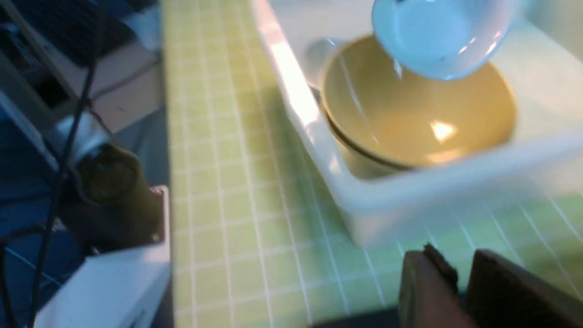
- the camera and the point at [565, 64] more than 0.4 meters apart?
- yes
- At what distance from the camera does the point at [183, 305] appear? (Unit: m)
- 0.434 meters
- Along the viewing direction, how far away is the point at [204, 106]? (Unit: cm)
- 62.1 centimeters
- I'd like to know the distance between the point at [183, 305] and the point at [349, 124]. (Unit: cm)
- 27.1 centimeters
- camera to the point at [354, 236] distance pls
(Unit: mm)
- 448 millimeters
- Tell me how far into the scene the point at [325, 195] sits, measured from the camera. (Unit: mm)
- 508 millimeters
